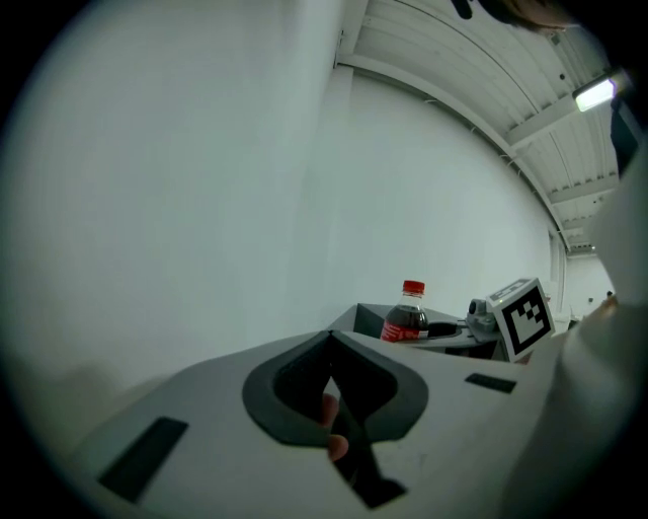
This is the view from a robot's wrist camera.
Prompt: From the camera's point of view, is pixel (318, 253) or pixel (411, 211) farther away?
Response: I think pixel (411, 211).

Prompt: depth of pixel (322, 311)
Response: That's 0.664 meters.

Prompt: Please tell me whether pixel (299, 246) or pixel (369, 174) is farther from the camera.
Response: Pixel (369, 174) is further away.

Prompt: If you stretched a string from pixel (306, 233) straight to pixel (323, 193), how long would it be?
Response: They're about 0.196 meters apart.

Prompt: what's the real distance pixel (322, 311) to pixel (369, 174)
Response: Best guess: 0.714 meters.

